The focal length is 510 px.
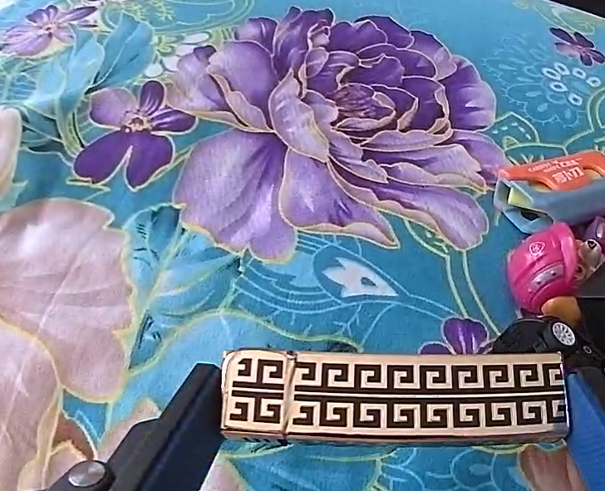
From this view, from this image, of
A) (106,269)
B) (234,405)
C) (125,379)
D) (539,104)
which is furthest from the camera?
(539,104)

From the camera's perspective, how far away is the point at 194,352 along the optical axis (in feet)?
0.610

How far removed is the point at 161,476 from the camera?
80mm

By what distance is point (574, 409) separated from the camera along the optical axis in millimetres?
97

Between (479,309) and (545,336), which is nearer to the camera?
(545,336)

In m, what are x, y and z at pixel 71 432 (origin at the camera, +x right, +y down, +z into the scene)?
(-0.087, 0.068, 0.166)

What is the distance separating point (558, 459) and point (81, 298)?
0.647 ft

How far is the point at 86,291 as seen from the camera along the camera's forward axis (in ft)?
0.656

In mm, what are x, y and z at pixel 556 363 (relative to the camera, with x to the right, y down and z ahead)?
(58, 28, 106)

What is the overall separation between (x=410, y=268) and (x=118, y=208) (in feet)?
0.444

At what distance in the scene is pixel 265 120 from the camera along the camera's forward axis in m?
0.264

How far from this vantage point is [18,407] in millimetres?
170

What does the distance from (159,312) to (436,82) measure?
207mm

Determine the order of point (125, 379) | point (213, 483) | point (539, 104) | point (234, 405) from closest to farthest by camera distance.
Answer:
point (234, 405) → point (213, 483) → point (125, 379) → point (539, 104)

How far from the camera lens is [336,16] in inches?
13.05

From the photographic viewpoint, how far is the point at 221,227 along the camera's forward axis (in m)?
0.222

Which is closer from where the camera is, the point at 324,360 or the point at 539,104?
the point at 324,360

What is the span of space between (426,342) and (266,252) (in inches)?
2.97

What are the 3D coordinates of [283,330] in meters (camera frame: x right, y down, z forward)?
(-0.007, 0.032, 0.193)

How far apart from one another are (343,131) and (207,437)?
0.192 m

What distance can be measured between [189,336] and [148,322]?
0.018m

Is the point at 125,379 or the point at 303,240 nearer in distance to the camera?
the point at 125,379

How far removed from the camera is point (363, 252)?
0.215 metres
